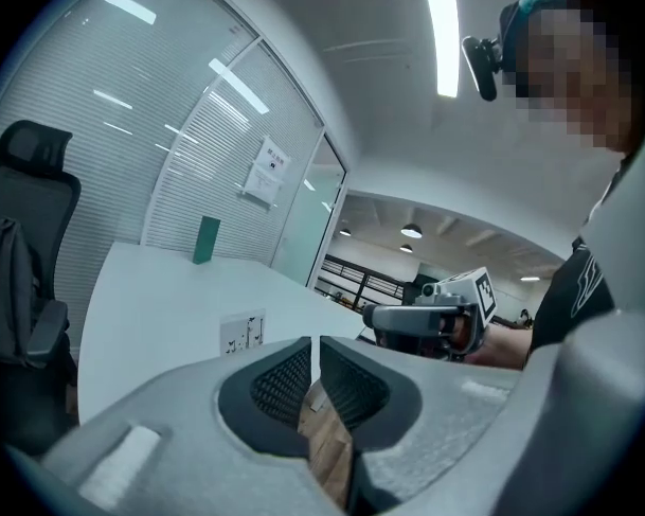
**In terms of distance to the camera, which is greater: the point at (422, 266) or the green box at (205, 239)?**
point at (422, 266)

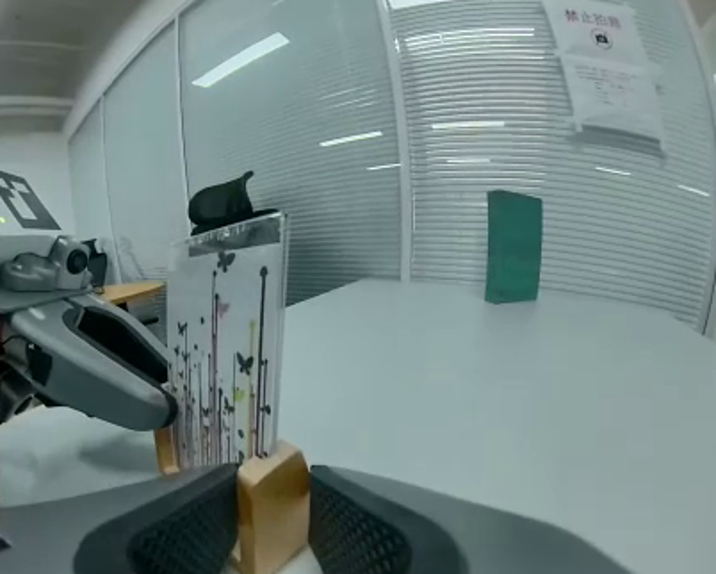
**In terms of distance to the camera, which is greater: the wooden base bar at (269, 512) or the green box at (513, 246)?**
green box

